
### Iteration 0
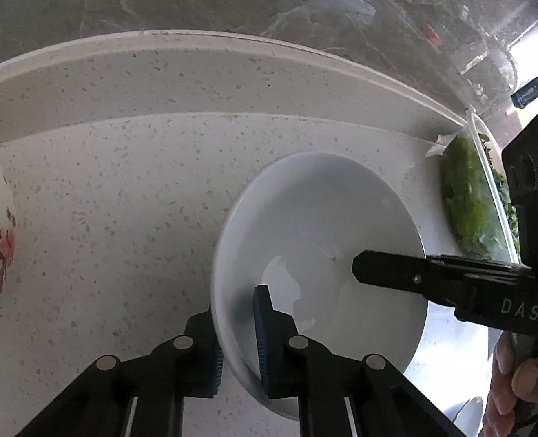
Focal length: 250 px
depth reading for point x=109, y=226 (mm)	124
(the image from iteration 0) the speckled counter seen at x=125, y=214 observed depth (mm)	131

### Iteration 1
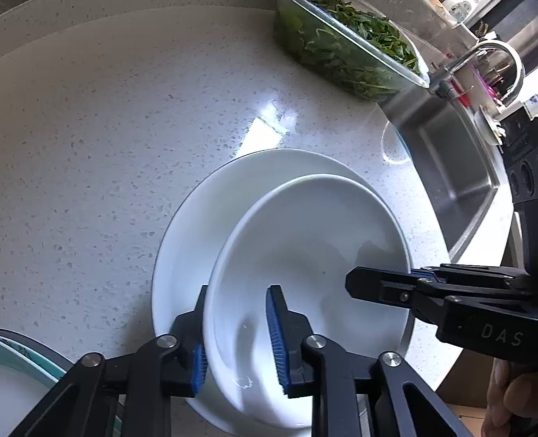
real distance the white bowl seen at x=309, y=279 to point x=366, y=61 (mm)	259
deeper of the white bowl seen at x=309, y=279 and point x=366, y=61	point x=366, y=61
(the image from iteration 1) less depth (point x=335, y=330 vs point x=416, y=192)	point x=335, y=330
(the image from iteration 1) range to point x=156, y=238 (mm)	147
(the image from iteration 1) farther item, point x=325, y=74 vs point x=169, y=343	point x=325, y=74
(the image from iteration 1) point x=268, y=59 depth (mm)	239
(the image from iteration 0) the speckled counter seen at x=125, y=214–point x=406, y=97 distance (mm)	290
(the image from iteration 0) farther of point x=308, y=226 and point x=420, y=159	point x=420, y=159
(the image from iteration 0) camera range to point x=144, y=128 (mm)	151
